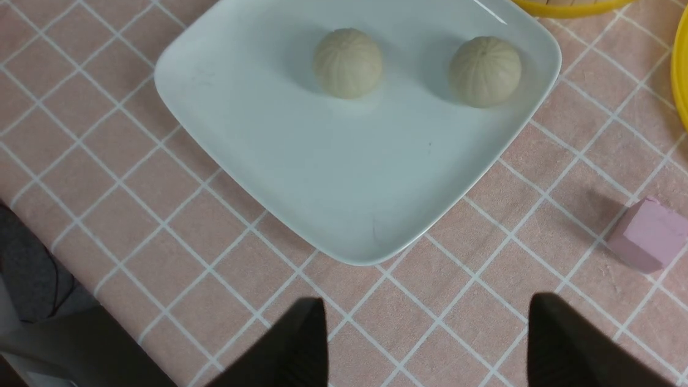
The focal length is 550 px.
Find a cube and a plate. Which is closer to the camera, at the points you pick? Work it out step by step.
Cube: at (649, 237), depth ≈ 36.0 cm
Plate: at (357, 168), depth ≈ 41.0 cm
Depths: 36.0 < 41.0
Answer: cube
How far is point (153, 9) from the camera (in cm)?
45.7
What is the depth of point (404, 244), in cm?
37.3
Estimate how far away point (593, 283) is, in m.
0.39
